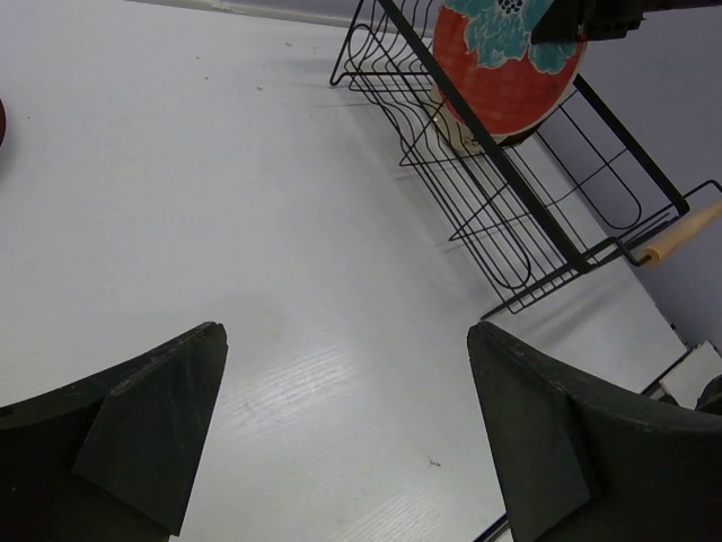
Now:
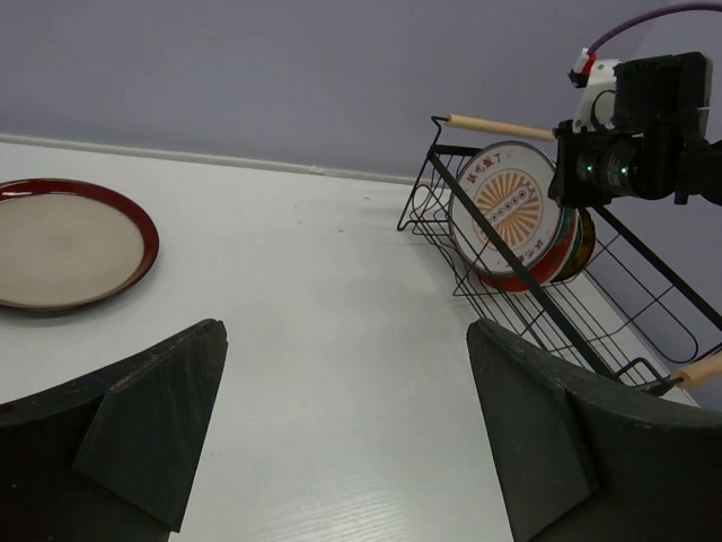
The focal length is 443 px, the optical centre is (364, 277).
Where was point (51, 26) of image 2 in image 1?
out of view
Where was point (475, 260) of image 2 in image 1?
[427, 122]
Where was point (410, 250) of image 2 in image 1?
[346, 112]
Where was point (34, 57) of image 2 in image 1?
out of view
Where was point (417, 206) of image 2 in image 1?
[354, 53]
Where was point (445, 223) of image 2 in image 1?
[386, 75]
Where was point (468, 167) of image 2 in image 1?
[416, 1]
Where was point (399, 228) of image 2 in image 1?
[333, 83]
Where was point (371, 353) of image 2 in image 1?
[309, 243]
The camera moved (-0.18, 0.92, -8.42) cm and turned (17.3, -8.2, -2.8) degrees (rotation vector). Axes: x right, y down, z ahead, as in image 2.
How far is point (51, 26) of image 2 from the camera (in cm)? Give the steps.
Same point in image 1: out of view, so can't triangulate
Depth ≈ 53.2 cm
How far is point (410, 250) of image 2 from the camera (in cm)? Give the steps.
Same point in image 1: (346, 112)
Lens distortion: small
Corrected for the turn = (346, 112) rotated by (-17.3, 8.2, 2.8) degrees = (414, 253)
Shift in x = 414 − 410 = 4 px, too small to triangulate
Depth ≈ 70.5 cm
